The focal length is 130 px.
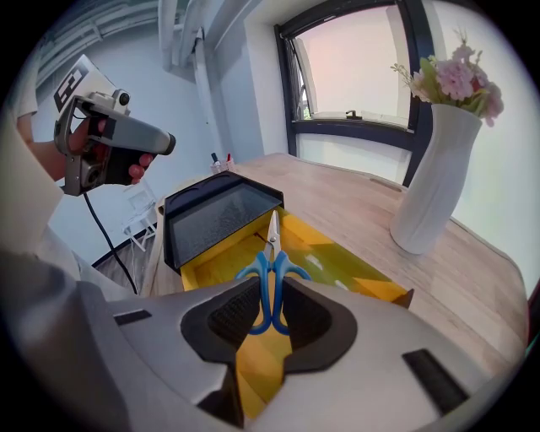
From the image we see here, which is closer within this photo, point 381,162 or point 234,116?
point 381,162

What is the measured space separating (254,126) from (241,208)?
96.1cm

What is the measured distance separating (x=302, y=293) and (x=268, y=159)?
751mm

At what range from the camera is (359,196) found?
31.9 centimetres

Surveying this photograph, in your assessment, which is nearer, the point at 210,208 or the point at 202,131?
the point at 210,208

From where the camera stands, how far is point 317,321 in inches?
2.42

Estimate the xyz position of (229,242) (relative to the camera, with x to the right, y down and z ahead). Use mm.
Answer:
(-74, 49, 220)

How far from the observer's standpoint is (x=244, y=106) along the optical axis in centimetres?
86.6

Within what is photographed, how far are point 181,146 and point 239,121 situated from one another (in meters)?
0.78

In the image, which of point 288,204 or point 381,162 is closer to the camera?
point 288,204

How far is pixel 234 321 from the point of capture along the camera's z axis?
0.07 meters

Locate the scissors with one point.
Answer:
(272,271)

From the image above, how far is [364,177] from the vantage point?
1.328 ft

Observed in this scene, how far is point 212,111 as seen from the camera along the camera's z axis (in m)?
1.05

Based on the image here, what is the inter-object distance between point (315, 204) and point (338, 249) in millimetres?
171

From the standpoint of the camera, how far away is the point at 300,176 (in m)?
0.46

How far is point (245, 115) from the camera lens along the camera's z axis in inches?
35.63

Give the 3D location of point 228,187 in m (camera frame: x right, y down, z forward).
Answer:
(-0.105, -0.068, 0.298)
